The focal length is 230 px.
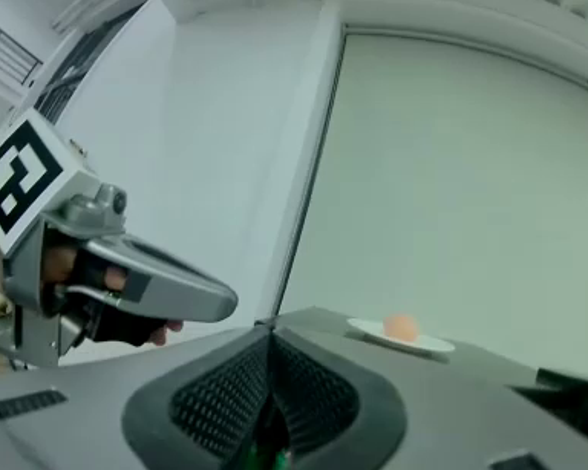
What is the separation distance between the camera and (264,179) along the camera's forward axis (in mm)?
882

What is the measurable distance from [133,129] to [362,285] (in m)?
1.52

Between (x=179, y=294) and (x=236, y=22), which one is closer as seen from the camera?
(x=179, y=294)

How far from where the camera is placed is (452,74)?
3.317ft

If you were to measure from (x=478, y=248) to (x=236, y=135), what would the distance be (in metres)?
1.18

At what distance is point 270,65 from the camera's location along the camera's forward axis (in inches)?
39.70

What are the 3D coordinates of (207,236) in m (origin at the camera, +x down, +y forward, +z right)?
(0.011, 0.892, -0.346)

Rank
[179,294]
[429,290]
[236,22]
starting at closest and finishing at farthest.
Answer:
[179,294] < [429,290] < [236,22]

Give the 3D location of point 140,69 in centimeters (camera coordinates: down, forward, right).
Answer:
(-124.1, 126.0, -115.7)

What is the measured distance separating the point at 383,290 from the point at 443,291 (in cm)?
25.9

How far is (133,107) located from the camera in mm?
1173

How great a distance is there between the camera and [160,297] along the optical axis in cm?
13.1

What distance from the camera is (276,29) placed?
1.06 m

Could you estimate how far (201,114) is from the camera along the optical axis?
1.03m

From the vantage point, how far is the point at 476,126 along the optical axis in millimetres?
954

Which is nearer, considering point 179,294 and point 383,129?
point 179,294

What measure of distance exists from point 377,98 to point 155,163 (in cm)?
120.0
